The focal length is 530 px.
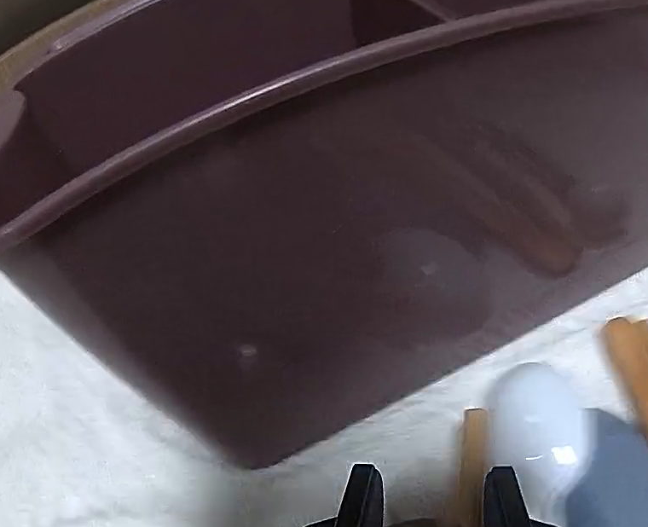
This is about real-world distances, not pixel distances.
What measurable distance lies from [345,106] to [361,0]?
75mm

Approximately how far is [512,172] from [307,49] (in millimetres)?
74

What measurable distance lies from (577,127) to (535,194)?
0.017 meters

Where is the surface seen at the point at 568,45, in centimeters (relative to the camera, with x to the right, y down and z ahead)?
(3.9, -3.8, 7.6)

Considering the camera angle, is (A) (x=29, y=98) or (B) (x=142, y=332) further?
(A) (x=29, y=98)

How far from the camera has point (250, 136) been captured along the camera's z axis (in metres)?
0.072

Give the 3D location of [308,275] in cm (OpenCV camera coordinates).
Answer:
(-0.3, 0.2, 9.6)

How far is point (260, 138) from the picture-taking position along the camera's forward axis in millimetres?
73

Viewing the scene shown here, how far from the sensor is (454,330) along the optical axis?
0.425ft

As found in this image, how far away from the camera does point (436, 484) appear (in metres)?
0.128

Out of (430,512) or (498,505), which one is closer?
(498,505)

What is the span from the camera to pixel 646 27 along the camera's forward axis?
0.077m

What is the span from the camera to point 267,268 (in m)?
0.091

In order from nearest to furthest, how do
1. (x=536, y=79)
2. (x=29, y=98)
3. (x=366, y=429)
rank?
(x=536, y=79), (x=29, y=98), (x=366, y=429)

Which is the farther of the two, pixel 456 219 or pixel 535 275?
pixel 535 275

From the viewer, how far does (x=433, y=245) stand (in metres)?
0.103

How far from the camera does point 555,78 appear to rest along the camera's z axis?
0.265 feet

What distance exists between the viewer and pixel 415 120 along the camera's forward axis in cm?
7.9

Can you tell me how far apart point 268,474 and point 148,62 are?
118 mm

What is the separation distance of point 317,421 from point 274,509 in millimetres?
29

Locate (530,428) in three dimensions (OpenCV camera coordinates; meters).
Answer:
(0.052, 0.042, 0.121)

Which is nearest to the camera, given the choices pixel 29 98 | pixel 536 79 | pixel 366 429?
pixel 536 79

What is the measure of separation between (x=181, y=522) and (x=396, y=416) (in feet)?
0.237
